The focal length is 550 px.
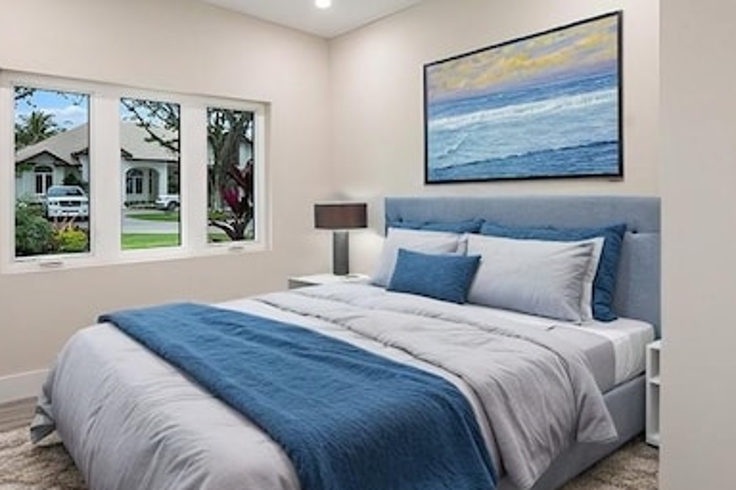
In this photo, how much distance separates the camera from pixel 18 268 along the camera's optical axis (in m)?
3.66

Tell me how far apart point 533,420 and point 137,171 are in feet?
11.2

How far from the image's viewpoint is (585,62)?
3245mm

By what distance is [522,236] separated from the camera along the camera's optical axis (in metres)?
3.36

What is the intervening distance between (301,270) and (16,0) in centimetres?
298

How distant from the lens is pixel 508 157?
3715 millimetres

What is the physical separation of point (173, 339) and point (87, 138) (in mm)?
2352

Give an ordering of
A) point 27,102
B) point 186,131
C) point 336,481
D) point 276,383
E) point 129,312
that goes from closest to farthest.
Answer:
point 336,481
point 276,383
point 129,312
point 27,102
point 186,131

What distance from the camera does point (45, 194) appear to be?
3.83m

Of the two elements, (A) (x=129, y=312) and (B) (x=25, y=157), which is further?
(B) (x=25, y=157)

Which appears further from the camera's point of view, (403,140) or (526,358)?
(403,140)

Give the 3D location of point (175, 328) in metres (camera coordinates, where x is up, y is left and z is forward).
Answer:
(-0.37, 0.88, 2.56)

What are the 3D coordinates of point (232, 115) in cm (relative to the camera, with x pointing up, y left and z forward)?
(114, 118, 471)

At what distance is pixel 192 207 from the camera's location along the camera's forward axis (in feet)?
14.8

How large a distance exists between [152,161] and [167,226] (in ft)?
1.76

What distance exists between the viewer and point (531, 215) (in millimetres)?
3489

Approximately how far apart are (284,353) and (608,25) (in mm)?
2590

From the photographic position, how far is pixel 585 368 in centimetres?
235

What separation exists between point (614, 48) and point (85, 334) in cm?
322

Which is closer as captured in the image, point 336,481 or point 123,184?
point 336,481

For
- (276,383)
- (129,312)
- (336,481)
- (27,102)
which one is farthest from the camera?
(27,102)

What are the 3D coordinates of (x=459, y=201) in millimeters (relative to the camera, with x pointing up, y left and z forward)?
(323, -652, 3936)

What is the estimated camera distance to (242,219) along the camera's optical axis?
15.9ft
